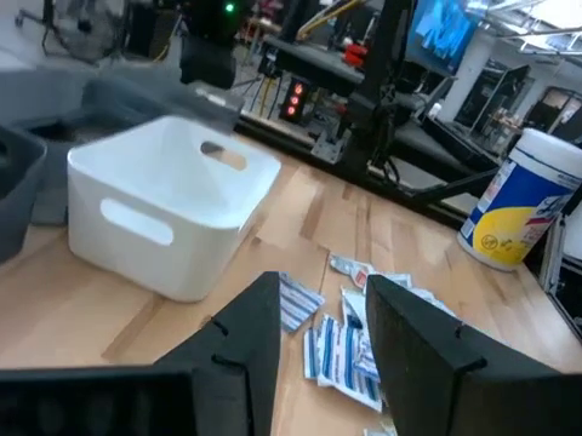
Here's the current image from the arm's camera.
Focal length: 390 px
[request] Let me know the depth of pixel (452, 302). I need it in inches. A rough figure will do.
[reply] 20
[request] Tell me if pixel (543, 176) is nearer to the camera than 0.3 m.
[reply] no
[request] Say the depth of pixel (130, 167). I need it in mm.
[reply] 404
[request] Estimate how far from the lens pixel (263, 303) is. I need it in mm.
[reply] 85
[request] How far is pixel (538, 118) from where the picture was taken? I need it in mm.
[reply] 3593
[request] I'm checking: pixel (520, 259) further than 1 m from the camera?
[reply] no
